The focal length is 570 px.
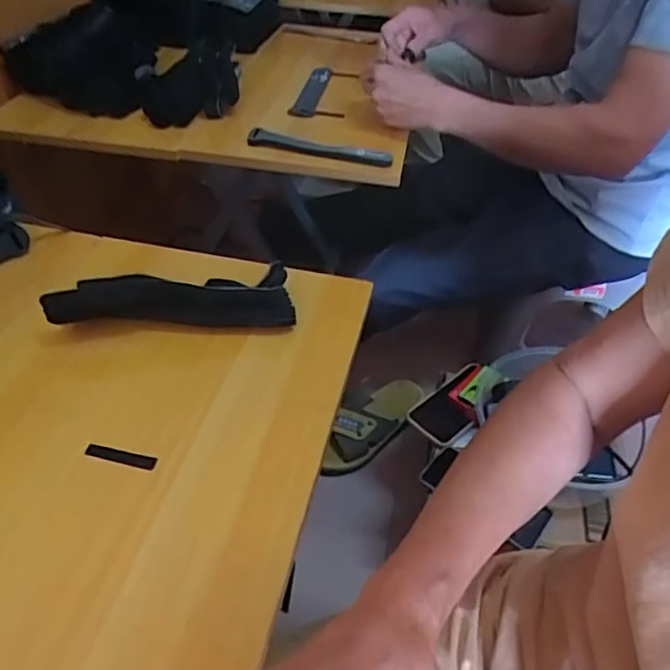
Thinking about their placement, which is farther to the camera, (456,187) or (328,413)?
(456,187)

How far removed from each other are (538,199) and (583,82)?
17.3 cm

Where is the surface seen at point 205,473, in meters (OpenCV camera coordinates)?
(-0.091, 0.098, 0.401)

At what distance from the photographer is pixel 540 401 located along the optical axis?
34.6 centimetres

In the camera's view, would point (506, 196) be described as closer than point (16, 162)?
Yes

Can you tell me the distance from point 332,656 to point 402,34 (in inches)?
35.39

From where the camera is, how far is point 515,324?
1.00m

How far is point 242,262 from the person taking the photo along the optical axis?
0.58 metres

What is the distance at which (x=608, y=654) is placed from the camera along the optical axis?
1.032 feet

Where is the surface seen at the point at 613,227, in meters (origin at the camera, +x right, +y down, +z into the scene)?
(0.417, -0.162, 0.854)

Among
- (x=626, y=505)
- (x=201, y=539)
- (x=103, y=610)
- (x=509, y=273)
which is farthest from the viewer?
(x=509, y=273)

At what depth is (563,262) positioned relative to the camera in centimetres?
87.1

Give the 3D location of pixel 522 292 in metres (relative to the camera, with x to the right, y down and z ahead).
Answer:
(0.300, -0.068, 0.913)

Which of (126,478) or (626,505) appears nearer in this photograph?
(626,505)

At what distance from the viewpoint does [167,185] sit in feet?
3.98

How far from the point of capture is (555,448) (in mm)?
333

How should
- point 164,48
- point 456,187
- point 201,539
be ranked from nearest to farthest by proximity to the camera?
point 201,539, point 164,48, point 456,187

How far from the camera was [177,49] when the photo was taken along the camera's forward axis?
98.2cm

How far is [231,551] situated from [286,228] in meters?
1.07

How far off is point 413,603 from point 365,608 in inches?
0.86

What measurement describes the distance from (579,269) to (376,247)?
654mm

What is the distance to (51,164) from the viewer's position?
1142 mm

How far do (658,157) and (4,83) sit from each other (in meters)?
0.94
